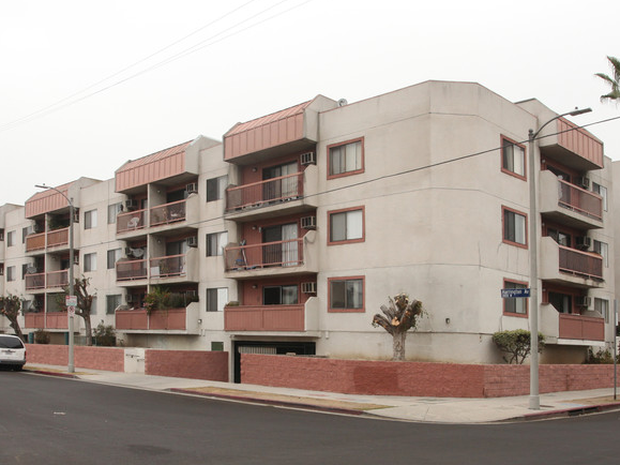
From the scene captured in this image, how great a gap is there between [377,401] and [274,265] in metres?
9.72

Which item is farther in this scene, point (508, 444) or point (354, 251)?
point (354, 251)

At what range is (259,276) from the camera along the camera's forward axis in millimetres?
30699

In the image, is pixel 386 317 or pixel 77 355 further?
pixel 77 355

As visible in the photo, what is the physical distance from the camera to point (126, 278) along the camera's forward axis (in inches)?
1548

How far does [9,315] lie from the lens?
45093mm

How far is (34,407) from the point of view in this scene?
703 inches

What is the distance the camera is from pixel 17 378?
29.2 m

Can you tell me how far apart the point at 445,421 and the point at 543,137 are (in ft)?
52.1

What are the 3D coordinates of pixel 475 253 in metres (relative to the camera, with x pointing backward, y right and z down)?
(-25.24, 5.95, 0.75)

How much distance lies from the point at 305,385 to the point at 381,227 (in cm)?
633

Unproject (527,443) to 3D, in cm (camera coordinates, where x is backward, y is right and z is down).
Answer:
(-1287, 402, 389)

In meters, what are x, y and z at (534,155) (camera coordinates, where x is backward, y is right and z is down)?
(-20.26, 6.46, -2.20)

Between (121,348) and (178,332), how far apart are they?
277 cm

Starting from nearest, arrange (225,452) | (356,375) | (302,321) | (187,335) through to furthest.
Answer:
1. (225,452)
2. (356,375)
3. (302,321)
4. (187,335)

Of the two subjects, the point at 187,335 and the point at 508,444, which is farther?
the point at 187,335

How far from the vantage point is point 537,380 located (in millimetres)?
19267

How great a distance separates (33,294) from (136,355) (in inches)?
825

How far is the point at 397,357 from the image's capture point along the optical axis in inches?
948

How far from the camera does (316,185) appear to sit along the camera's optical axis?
1131 inches

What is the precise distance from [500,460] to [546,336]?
17785mm

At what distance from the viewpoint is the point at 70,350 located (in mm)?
33248

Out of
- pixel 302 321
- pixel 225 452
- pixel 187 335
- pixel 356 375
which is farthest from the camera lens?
pixel 187 335
